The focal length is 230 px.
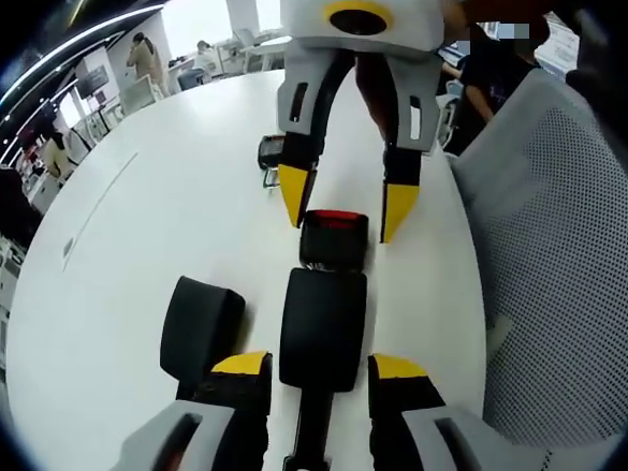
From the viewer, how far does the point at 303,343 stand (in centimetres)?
12.3

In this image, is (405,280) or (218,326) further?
(405,280)

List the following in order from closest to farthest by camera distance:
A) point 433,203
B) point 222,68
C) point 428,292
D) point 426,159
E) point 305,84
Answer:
point 305,84, point 428,292, point 433,203, point 426,159, point 222,68

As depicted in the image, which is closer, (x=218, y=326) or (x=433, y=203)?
(x=218, y=326)

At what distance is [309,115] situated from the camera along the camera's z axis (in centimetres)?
13.5

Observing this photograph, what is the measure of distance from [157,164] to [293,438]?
406 mm

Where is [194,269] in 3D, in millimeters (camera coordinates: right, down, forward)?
(-109, 30, 186)

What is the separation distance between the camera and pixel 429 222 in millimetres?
198

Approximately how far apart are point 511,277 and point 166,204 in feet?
1.25

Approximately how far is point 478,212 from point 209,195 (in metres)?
0.30

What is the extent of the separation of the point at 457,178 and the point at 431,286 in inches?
6.62

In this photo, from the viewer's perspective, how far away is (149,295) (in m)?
0.17

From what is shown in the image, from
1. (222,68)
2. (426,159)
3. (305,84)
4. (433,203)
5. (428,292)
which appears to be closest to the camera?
(305,84)

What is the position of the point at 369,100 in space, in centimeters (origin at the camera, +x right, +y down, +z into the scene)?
(4.2, -10.3, 14.8)

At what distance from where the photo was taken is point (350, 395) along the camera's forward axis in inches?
4.87

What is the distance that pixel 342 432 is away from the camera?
0.11m

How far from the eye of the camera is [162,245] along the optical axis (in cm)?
20.5

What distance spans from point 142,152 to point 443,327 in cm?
54.8

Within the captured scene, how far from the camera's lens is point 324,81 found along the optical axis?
0.12 meters

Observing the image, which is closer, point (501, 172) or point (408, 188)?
point (408, 188)

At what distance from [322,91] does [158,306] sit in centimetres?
22.1

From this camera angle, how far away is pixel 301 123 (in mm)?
138

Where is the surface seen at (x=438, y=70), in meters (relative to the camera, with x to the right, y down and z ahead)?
(0.076, -0.103, 0.097)
